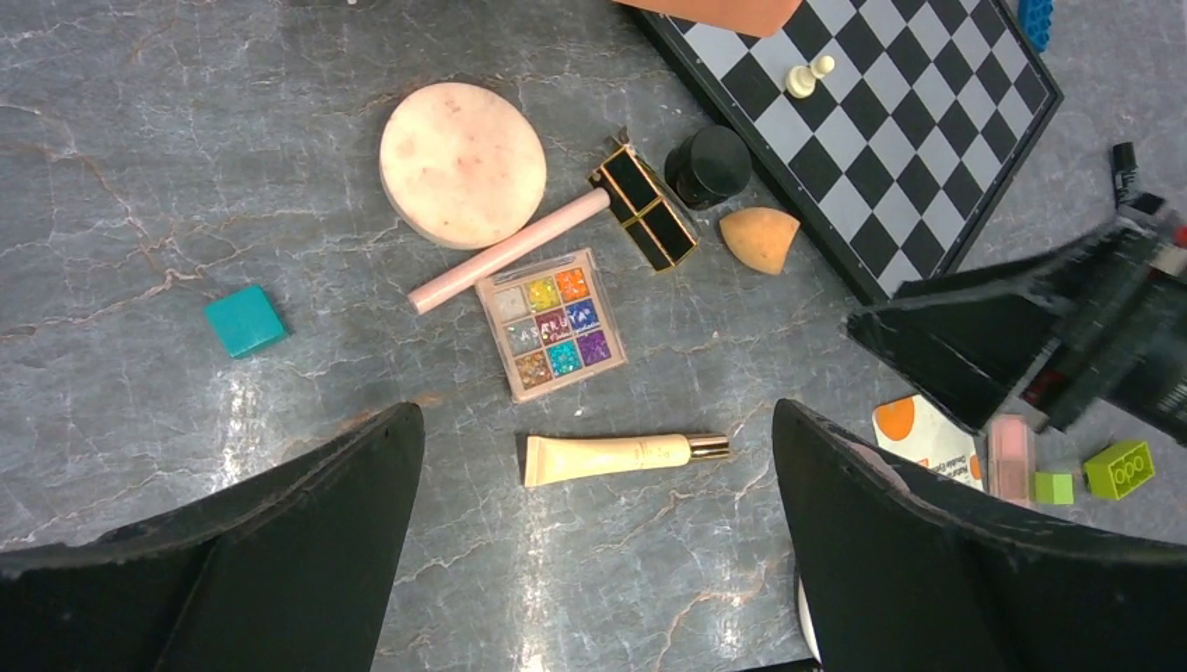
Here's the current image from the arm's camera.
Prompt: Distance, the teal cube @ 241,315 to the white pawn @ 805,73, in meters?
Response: 0.362

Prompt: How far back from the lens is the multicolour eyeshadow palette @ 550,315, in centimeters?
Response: 34.4

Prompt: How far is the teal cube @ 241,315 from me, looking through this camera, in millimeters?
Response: 266

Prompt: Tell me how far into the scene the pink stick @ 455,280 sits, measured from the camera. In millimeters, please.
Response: 318

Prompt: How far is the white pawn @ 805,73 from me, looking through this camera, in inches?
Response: 15.7

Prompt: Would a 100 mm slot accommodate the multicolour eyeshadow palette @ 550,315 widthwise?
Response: yes

